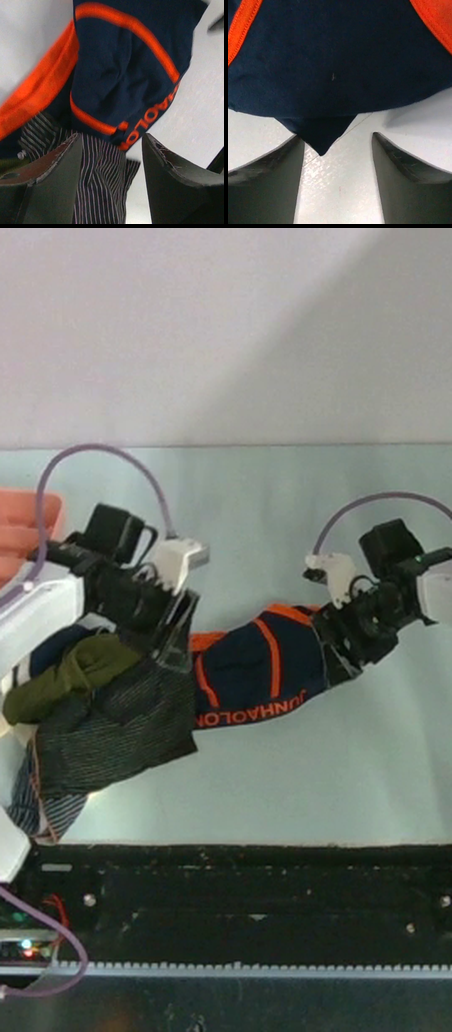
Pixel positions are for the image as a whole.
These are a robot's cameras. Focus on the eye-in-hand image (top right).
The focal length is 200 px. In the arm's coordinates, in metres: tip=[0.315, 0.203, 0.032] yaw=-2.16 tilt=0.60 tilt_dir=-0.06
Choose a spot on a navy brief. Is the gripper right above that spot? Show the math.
Navy brief: at (326, 60)
Spot straight below the gripper: (338, 135)
Offset right in the picture ≈ -0.006 m
Offset up in the picture ≈ 0.055 m
Picture right, in the arm's axes = (cos(yaw), sin(yaw)) = (cos(-2.16), sin(-2.16)) = (-0.556, -0.831)
Picture up, in the arm's axes = (-sin(yaw), cos(yaw)) = (0.831, -0.556)
Move = offset right · picture right + offset up · picture up = -0.006 · (-0.556, -0.831) + 0.055 · (0.831, -0.556) = (0.049, -0.026) m
New position = tip + move = (0.315, 0.203) + (0.049, -0.026) = (0.364, 0.177) m
Length of the move = √(0.049² + (-0.026)²) = 0.055 m
Lined up (within 0.02 m)? 0.055 ≥ 0.02, so no
